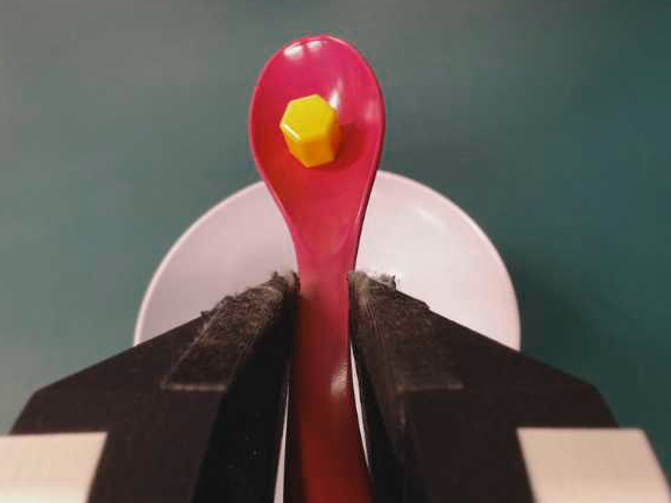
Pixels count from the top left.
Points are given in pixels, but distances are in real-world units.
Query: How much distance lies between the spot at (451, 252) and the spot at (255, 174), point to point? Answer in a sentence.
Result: A straight line from the spot at (451, 252) to the spot at (255, 174) would be 144 millimetres long.
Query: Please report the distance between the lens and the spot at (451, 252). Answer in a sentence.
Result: The spot at (451, 252) appears at a camera distance of 330 millimetres.
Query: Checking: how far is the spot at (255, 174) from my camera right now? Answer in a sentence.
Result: From the viewpoint of this photo, the spot at (255, 174) is 428 millimetres away.
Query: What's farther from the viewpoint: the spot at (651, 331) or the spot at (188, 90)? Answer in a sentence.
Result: In terms of distance to the camera, between the spot at (651, 331) and the spot at (188, 90) the larger belongs to the spot at (188, 90).
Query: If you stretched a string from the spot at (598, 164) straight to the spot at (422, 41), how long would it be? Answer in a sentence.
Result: The estimated distance from the spot at (422, 41) to the spot at (598, 164) is 135 millimetres.
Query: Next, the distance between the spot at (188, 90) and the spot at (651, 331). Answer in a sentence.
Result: The spot at (651, 331) lies at a distance from the spot at (188, 90) of about 300 millimetres.
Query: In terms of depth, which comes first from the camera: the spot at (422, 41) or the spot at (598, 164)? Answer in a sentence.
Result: Of the spot at (422, 41) and the spot at (598, 164), the shallower in depth is the spot at (598, 164).
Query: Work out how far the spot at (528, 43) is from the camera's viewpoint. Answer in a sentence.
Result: The camera sees the spot at (528, 43) at a depth of 450 millimetres.
